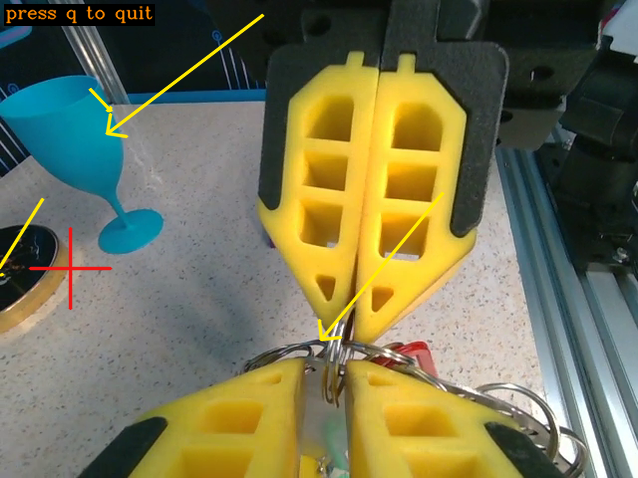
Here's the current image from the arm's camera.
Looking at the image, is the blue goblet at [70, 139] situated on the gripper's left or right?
Left for the blue goblet at [70, 139].

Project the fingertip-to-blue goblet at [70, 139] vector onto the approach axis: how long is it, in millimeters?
Looks like 259 millimetres.

